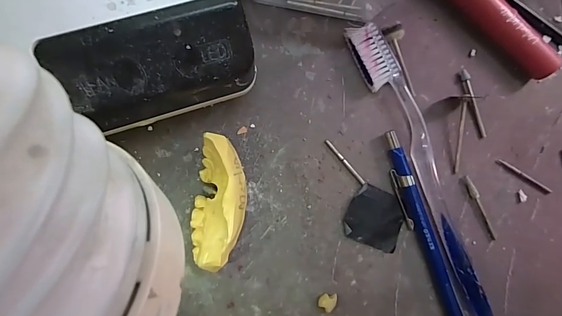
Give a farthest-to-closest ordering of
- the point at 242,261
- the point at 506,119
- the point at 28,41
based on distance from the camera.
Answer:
the point at 506,119
the point at 242,261
the point at 28,41

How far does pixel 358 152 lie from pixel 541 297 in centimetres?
15.3

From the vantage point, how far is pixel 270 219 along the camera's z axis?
0.621 ft

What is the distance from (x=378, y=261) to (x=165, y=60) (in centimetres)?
15.8

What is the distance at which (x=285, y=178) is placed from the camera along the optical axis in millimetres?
191

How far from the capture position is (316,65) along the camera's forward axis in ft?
0.638

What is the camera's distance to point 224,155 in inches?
6.28

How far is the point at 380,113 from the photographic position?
19.9cm

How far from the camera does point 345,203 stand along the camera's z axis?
7.66 inches

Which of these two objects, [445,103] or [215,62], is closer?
[215,62]

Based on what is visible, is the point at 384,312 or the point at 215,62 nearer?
the point at 215,62

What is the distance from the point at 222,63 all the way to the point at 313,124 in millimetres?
76

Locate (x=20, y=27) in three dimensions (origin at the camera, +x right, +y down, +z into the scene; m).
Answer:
(-0.084, -0.042, 0.108)

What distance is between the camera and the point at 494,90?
20.8cm

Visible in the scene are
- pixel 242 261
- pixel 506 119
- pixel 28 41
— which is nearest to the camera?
pixel 28 41

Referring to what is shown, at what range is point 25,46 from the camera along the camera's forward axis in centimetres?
11.0

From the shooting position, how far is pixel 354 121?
197 mm

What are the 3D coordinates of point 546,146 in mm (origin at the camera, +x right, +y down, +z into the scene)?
(169, -7, 211)

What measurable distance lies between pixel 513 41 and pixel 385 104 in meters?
0.083

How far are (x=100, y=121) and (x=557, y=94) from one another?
26.4 cm

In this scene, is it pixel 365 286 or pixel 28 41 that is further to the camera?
pixel 365 286

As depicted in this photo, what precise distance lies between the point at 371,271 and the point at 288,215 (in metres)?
0.060

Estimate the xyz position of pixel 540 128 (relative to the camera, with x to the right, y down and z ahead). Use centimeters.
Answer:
(16.6, -1.9, 21.2)
